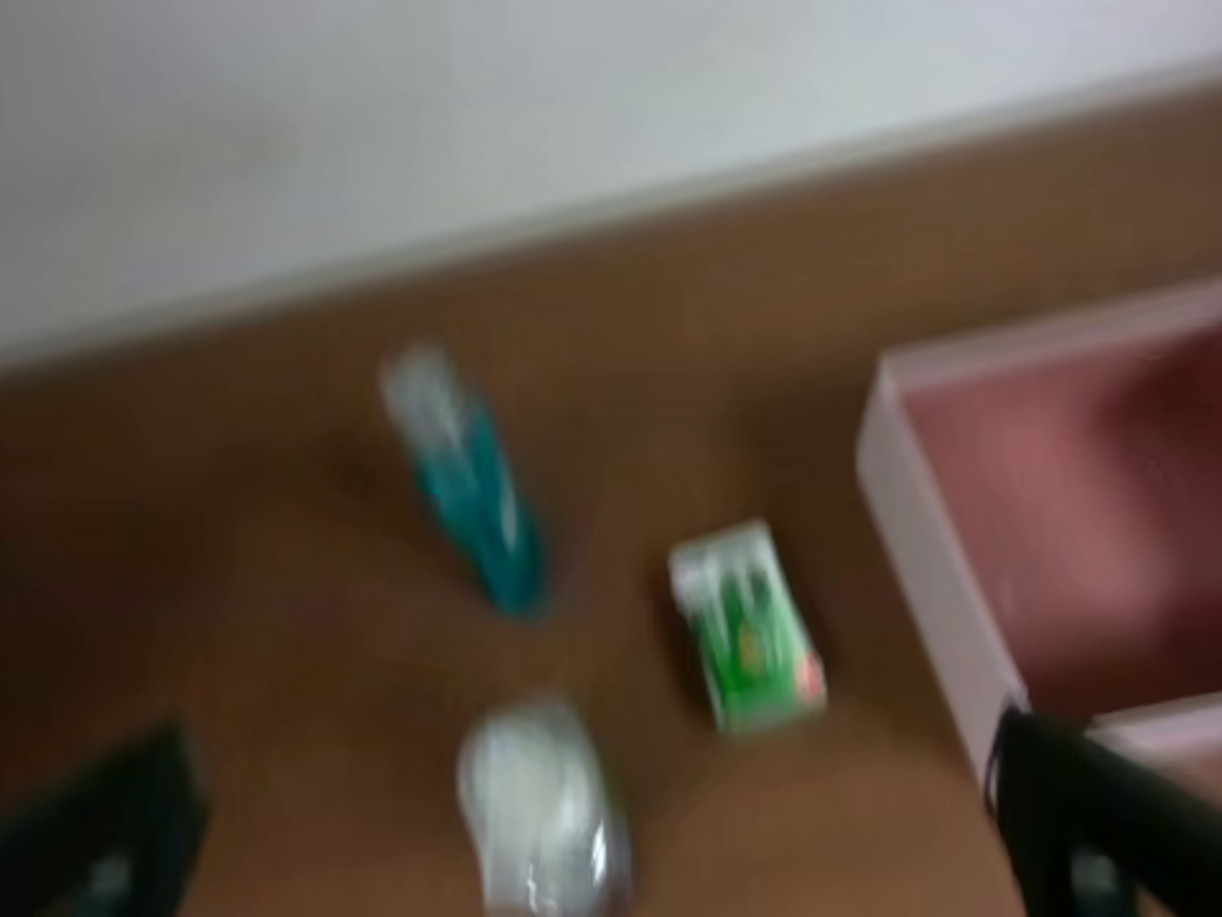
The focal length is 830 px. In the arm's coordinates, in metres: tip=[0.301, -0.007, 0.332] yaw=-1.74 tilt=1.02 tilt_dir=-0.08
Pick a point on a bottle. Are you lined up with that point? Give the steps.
Bottle: pixel (436, 411)
Spot straight below the gripper: below the picture
Offset right in the picture ≈ -0.098 m
Offset up in the picture ≈ 0.180 m
Picture right, in the arm's axes = (cos(yaw), sin(yaw)) = (cos(-1.74), sin(-1.74)) = (-0.168, -0.986)
Picture up, in the arm's axes = (-sin(yaw), cos(yaw)) = (0.986, -0.168)
Move = offset right × picture right + offset up × picture up = -0.098 × (-0.168, -0.986) + 0.180 × (0.986, -0.168) = (0.194, 0.066) m
New position = tip + move = (0.301, -0.007) + (0.194, 0.066) = (0.495, 0.059) m
Length of the move = √(0.194² + 0.066²) = 0.205 m
Lined up (within 0.02 m)? 0.205 ≥ 0.02, so no
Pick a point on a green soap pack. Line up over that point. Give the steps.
Green soap pack: pixel (759, 658)
Spot straight below the gripper: below the picture
Offset right in the picture ≈ 0.034 m
Offset up in the picture ≈ 0.113 m
Picture right, in the arm's axes = (cos(yaw), sin(yaw)) = (cos(-1.74), sin(-1.74)) = (-0.168, -0.986)
Picture up, in the arm's axes = (-sin(yaw), cos(yaw)) = (0.986, -0.168)
Move = offset right × picture right + offset up × picture up = 0.034 × (-0.168, -0.986) + 0.113 × (0.986, -0.168) = (0.106, -0.053) m
New position = tip + move = (0.301, -0.007) + (0.106, -0.053) = (0.407, -0.060) m
Length of the move = √(0.106² + (-0.053)²) = 0.119 m
Lined up before the move (within 0.02 m)? 0.119 ≥ 0.02, so no
